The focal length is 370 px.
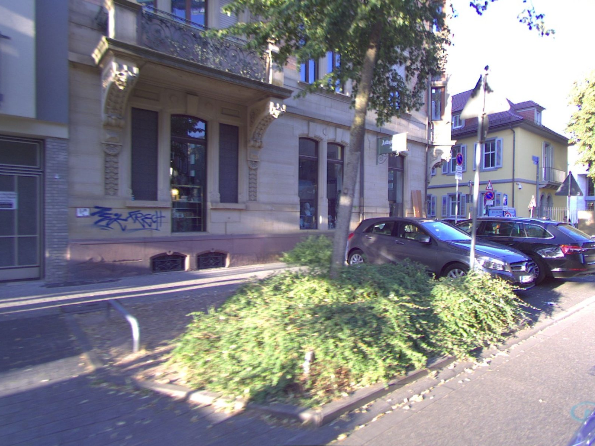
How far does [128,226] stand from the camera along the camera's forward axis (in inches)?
339

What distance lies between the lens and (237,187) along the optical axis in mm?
10373

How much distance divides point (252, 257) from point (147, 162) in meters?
3.61

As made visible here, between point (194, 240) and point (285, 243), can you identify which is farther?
point (285, 243)

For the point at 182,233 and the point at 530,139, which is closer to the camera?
the point at 182,233

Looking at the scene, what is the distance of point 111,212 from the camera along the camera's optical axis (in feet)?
27.5

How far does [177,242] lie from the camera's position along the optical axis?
918 centimetres

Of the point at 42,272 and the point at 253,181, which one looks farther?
the point at 253,181

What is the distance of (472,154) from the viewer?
92.3 ft

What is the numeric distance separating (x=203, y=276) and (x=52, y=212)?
10.6 ft

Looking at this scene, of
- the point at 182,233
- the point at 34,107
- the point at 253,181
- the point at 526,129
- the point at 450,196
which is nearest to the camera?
the point at 34,107

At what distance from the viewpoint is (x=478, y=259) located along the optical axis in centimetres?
653

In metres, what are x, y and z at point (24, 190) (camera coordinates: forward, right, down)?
(7.78, -5.54, -0.64)

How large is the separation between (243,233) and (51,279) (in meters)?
4.47

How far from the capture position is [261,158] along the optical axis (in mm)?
10687

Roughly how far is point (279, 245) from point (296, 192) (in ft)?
6.26

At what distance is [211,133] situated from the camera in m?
9.79

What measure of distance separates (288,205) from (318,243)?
4.71 ft

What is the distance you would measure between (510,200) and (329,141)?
19.1 m

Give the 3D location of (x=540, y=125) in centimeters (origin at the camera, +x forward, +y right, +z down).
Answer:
(2578, 1755, -678)

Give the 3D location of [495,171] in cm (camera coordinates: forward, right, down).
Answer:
(2641, 1451, -367)

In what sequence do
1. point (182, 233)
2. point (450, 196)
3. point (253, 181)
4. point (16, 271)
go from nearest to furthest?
point (16, 271) → point (182, 233) → point (253, 181) → point (450, 196)

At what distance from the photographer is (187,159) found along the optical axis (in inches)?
574
